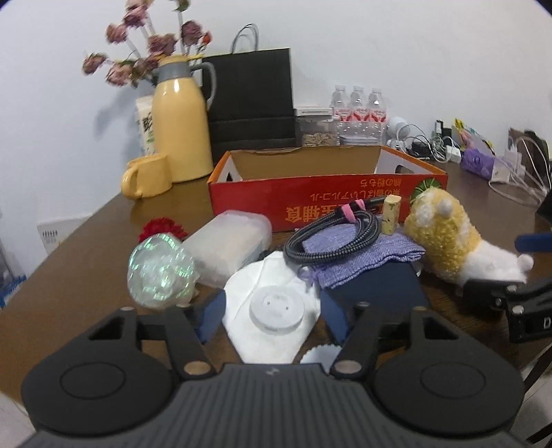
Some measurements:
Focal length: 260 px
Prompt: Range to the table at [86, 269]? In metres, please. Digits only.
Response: 0.270

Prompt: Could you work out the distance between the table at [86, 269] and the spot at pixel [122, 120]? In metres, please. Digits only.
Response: 0.691

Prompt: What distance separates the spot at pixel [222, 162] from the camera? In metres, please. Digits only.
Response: 0.399

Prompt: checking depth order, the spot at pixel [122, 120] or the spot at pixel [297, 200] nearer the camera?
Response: spot at pixel [297, 200]

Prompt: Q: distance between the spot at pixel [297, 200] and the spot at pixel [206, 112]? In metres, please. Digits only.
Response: 0.411

